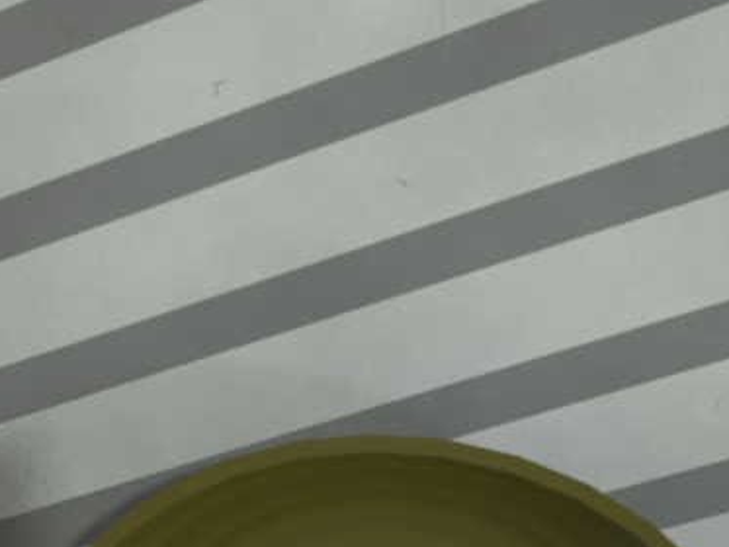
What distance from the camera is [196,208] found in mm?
163

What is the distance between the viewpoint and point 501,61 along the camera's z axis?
0.15 m

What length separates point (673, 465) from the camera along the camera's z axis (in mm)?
170

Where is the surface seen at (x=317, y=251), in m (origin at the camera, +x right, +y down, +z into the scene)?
(-0.008, -0.004, 0.163)

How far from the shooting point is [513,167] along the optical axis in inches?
6.24

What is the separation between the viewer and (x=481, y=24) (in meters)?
0.15

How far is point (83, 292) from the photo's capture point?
0.17 m

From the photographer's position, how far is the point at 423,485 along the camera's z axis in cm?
15.9

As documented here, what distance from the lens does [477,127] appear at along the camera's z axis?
0.516 ft

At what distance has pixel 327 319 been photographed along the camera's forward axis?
16.6 centimetres
